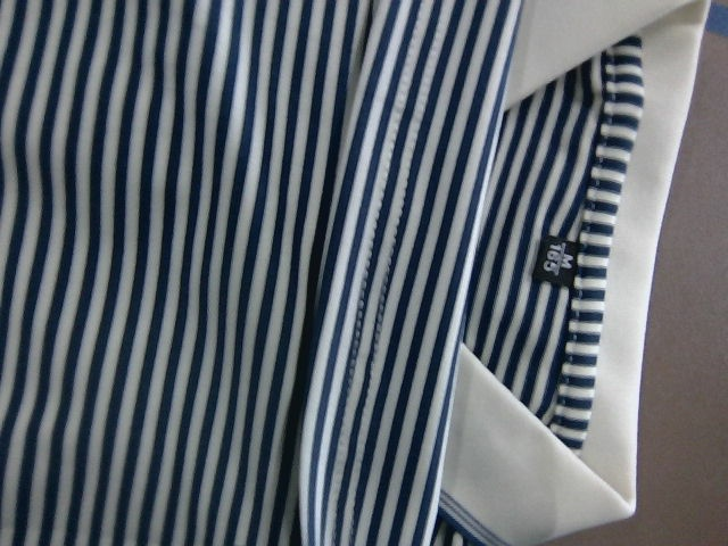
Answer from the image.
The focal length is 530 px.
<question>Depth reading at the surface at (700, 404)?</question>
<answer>about 18.1 cm</answer>
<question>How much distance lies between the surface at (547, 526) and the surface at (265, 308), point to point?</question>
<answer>about 10.5 cm</answer>
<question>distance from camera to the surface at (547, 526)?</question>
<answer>about 15.6 cm</answer>
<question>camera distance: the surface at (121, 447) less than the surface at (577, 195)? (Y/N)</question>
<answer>Y</answer>
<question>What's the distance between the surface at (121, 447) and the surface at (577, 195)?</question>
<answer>about 14.9 cm</answer>
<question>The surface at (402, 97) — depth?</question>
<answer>about 14.5 cm</answer>
